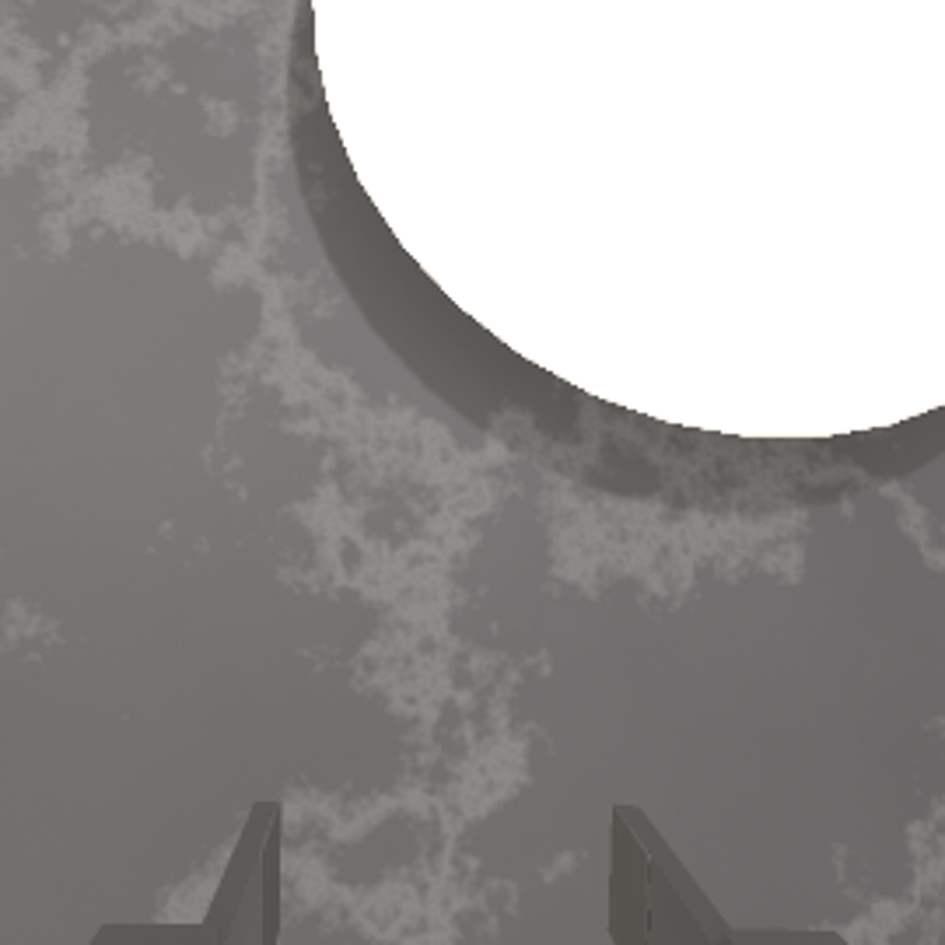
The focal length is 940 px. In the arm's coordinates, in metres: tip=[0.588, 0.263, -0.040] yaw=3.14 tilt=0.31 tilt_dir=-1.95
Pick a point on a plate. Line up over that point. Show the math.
Plate: pixel (726, 134)
Going straight down, the gripper lands at: (412, 844)
Error right in the image ≈ 0.081 m
Error up in the image ≈ 0.180 m
Image right, in the arm's axes = (cos(yaw), sin(yaw)) = (cos(3.14), sin(3.14)) = (-1.000, 0.002)
Image up, in the arm's axes = (-sin(yaw), cos(yaw)) = (-0.002, -1.000)
Move = error right * image right + error up * image up = 0.081 * (-1.000, 0.002) + 0.180 * (-0.002, -1.000) = (-0.081, -0.180) m
New position = tip + move = (0.588, 0.263) + (-0.081, -0.180) = (0.507, 0.083) m
Distance to move = sqrt((-0.081)^2 + (-0.180)^2) = 0.197 m
Lined up before moving (within 0.02 m)? 0.197 >= 0.02, so no
